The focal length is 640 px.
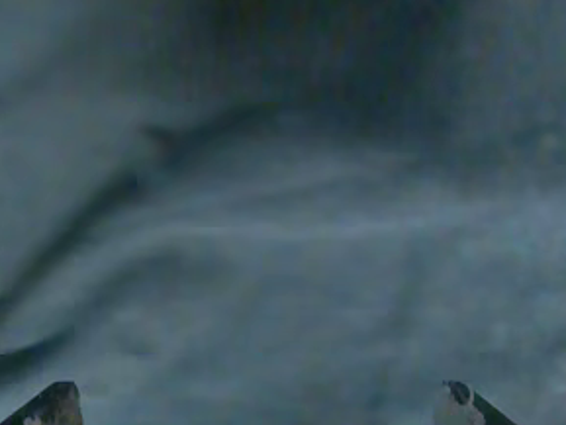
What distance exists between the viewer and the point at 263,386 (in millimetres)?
167

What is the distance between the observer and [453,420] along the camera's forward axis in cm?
8.9

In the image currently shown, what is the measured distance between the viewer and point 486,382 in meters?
0.16

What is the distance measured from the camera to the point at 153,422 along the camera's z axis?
0.579 feet

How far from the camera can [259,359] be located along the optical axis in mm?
165

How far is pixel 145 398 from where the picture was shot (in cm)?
17.5
